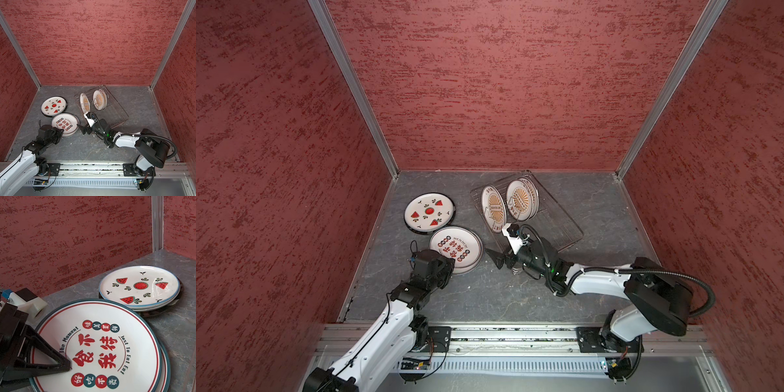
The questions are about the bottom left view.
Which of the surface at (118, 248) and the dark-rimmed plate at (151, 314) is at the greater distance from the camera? surface at (118, 248)
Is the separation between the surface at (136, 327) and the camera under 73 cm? yes
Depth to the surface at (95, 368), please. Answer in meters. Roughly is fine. 0.26
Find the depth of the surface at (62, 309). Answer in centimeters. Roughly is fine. 32
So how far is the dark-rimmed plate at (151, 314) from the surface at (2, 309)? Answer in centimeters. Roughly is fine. 26
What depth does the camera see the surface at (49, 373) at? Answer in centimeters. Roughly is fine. 24
